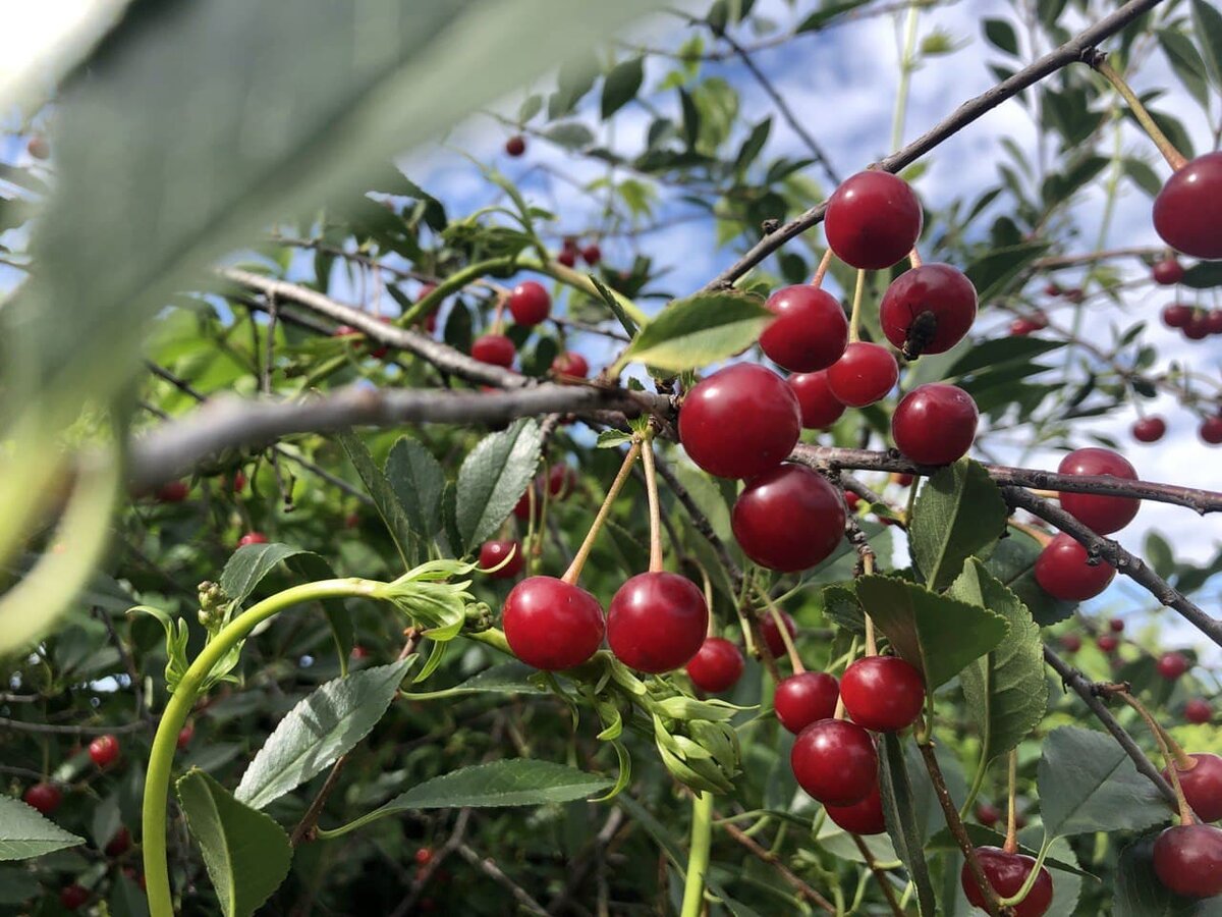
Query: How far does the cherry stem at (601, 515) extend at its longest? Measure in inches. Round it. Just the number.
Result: 1
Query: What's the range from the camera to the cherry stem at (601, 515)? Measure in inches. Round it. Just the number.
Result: 6
